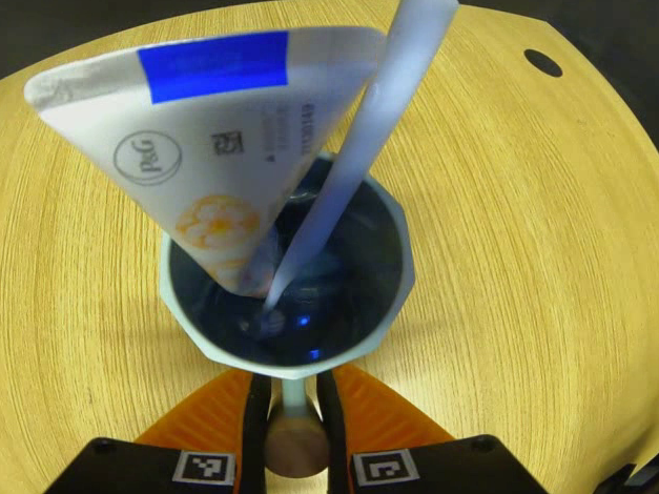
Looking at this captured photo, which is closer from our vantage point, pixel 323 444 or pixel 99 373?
pixel 323 444

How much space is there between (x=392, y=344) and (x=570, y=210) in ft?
0.742

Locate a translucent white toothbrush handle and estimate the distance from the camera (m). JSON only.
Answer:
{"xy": [362, 141], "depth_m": 0.081}

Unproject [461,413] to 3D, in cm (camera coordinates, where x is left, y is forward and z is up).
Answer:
(-10.2, 20.9, -14.1)

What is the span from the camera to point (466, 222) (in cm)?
25.0

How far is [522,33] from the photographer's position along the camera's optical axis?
1.131 feet

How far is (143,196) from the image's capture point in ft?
0.184

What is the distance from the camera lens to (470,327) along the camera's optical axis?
0.751 feet

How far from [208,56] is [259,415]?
0.110 metres

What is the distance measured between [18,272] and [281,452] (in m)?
0.289

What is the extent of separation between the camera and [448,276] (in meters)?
0.237

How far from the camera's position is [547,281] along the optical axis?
244mm

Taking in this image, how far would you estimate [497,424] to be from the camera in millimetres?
209

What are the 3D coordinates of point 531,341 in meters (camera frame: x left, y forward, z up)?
(-0.165, 0.228, -0.088)

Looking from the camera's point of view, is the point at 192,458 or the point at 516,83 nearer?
the point at 192,458

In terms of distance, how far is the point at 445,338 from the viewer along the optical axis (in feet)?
0.744

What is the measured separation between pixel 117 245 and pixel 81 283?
0.048m
